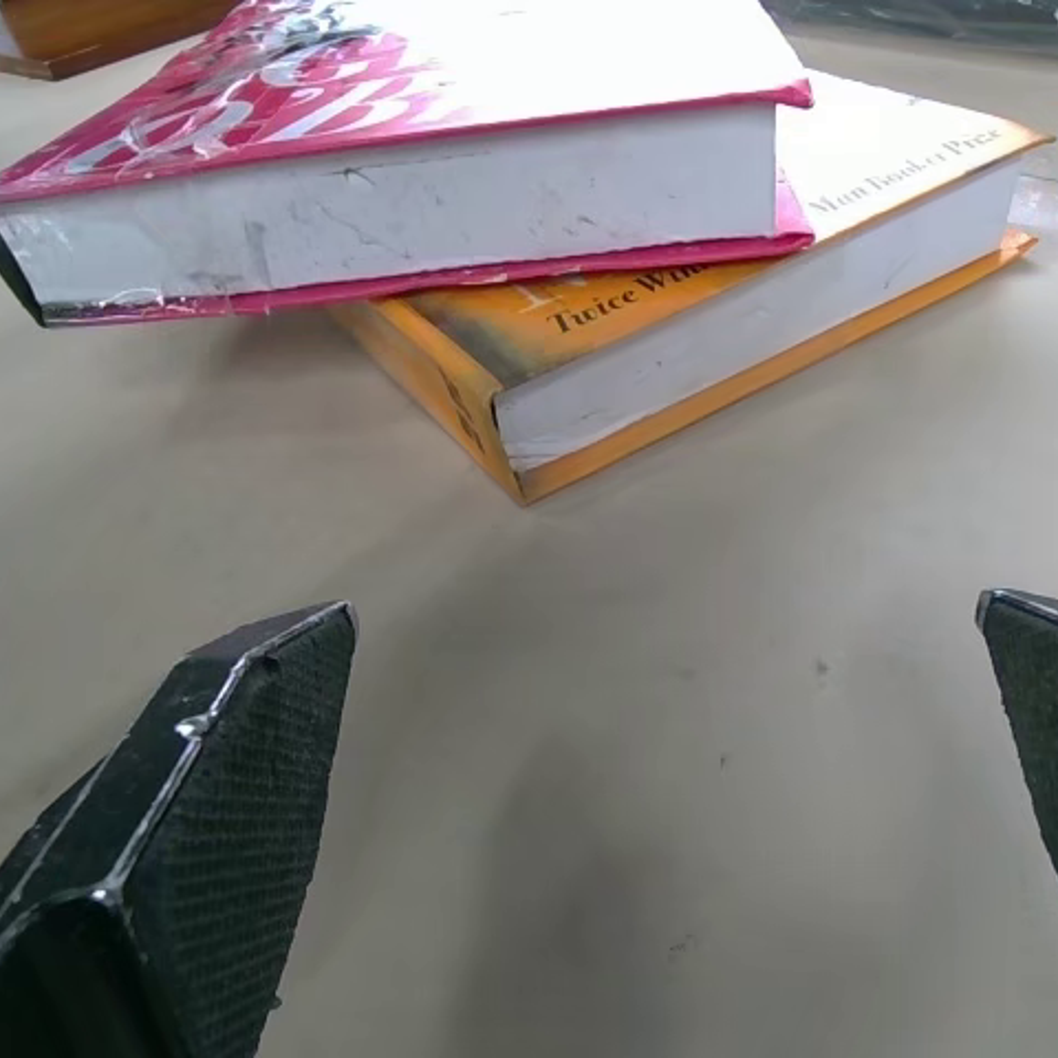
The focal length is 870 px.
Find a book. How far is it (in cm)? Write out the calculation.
Location: (344, 148)
Endpoints: (0, 172), (774, 123)
Size in the image = √((774 - 0)² + (172 - 123)²) = 776 px
Physical size ≈ 15.8 cm
Depth = focal length · physical size / size in the image = 870 · 15.8 / 776 = 17.7 cm
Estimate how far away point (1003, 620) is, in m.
0.094
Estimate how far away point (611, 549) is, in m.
0.154
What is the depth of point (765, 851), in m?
0.109
